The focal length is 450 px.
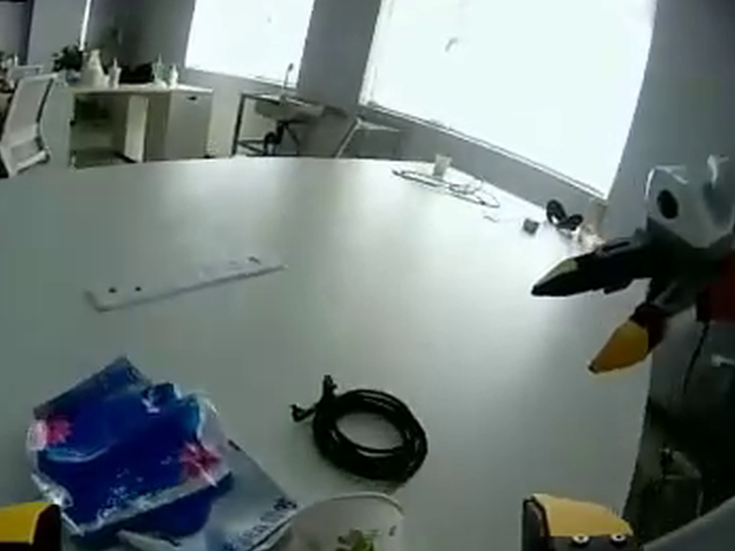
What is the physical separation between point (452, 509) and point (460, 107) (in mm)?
2680

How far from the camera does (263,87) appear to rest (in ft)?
11.536

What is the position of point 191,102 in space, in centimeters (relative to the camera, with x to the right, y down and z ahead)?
(-134.9, -141.4, 318.0)

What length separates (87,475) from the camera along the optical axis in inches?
9.18

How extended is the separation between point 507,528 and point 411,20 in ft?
10.017

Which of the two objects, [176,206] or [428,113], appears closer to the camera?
[176,206]

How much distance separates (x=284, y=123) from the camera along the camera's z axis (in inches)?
122.40

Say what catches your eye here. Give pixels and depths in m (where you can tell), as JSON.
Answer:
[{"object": "long white power strip", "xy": [178, 282], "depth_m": 0.547}, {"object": "blue snack bag", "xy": [121, 443], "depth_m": 0.260}, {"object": "coiled black cable", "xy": [369, 433]}, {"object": "white table", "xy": [26, 253], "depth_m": 0.500}]

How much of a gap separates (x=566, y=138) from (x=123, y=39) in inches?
215.37

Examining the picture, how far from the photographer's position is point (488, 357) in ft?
1.971

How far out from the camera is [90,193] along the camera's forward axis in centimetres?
75.0

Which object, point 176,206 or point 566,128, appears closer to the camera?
point 176,206

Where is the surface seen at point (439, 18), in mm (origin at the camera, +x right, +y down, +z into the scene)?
(534, -1685, 2564)

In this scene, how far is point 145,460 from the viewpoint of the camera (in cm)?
26.6

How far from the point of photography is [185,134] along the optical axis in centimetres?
327.4

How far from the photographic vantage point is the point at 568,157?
230.7 cm

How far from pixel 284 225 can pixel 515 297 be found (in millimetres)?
467

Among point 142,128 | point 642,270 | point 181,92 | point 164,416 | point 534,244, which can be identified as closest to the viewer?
point 164,416
